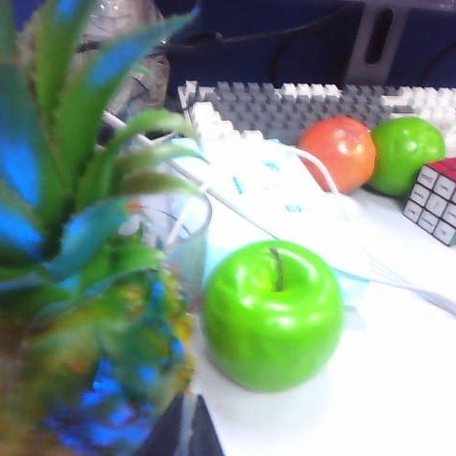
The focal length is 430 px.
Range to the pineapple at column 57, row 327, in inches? 4.5 in, roughly.
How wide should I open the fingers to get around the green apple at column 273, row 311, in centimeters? About 7.3 cm, judging by the image.
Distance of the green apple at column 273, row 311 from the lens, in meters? I'd estimate 0.213 m.
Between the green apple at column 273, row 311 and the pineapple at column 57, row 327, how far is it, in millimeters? Somewhere around 120 mm.
